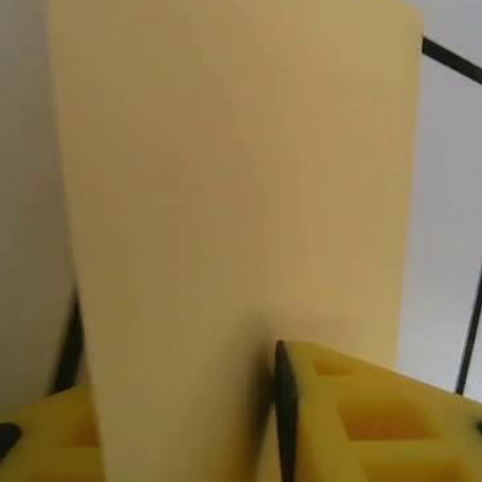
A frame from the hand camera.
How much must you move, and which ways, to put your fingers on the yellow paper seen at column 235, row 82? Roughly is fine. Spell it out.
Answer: left zero inches, then up two inches, then forward one inch
